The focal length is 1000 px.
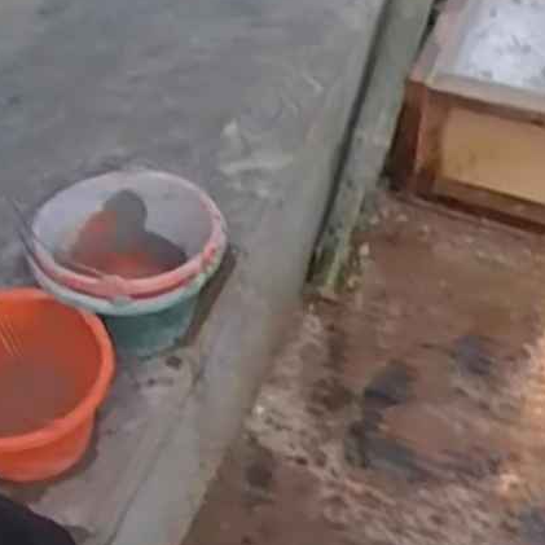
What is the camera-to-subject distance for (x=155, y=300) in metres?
1.343

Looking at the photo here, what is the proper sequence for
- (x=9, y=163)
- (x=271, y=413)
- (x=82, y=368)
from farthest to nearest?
(x=271, y=413), (x=9, y=163), (x=82, y=368)

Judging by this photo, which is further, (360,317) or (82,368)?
(360,317)

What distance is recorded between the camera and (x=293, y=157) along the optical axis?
1.872 m

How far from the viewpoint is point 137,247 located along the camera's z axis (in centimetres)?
150.3

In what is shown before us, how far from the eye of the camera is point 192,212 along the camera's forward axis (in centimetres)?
150.6

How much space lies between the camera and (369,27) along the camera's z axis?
218.7cm

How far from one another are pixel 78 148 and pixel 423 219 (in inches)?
37.22

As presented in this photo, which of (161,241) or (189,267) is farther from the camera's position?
(161,241)

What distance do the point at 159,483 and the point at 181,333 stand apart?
256 mm

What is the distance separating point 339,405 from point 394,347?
190mm

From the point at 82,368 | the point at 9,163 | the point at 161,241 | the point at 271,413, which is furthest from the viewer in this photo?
the point at 271,413

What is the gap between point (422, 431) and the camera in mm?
1999

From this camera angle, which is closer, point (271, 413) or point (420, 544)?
point (420, 544)

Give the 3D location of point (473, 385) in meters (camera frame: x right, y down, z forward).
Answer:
(0.415, 0.233, 2.084)

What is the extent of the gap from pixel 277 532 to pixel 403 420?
1.241 feet

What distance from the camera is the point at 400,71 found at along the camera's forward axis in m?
2.227

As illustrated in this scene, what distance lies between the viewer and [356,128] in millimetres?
2183

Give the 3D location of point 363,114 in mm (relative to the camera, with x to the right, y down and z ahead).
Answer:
(191, -333, 2153)

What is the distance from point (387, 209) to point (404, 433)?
25.69 inches

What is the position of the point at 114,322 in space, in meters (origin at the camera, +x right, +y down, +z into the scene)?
(-0.225, 0.072, 1.420)

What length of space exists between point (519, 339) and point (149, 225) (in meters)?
1.000

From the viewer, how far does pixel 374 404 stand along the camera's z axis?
205.1cm
